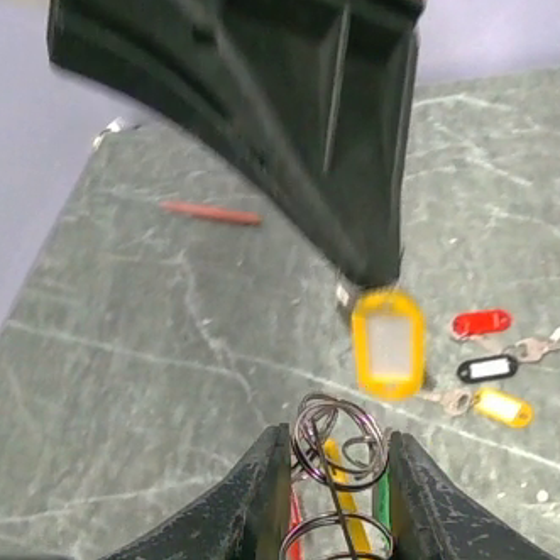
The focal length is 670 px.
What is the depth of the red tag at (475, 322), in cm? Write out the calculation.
True size ≈ 5.0 cm
Opposite edges: (452, 327), (510, 317)
Size in the image = √((510 − 452)² + (327 − 317)²) = 59 px
Distance = focal length × true size ÷ size in the image = 670 × 5.0 ÷ 59 = 56.8 cm
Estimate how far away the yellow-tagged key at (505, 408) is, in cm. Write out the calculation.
True size ≈ 4.8 cm
Opposite edges: (474, 395), (531, 419)
Size in the image = √((531 − 474)² + (419 − 395)²) = 62 px
Distance = focal length × true size ÷ size in the image = 670 × 4.8 ÷ 62 = 51.9 cm
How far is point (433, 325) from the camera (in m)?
0.582
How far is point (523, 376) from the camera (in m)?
0.532
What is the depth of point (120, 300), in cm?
70.7
